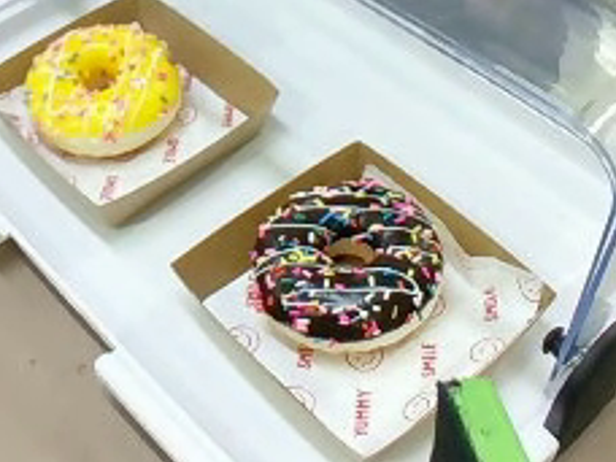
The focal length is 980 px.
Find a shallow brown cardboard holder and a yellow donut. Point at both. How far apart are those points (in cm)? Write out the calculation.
Shallow brown cardboard holder: at (217, 66), depth: about 59.0 cm
Yellow donut: at (104, 90), depth: about 56.5 cm
Difference in the image plane: about 6.7 cm
Depth difference = 59.0 - 56.5 = 2.5 cm
Straight-line distance = sqrt(difference in the image plane^2 + depth difference^2) = sqrt(6.7^2 + 2.5^2) = 7.2 cm
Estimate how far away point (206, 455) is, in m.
0.408
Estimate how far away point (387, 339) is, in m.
0.439
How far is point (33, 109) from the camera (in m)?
0.559
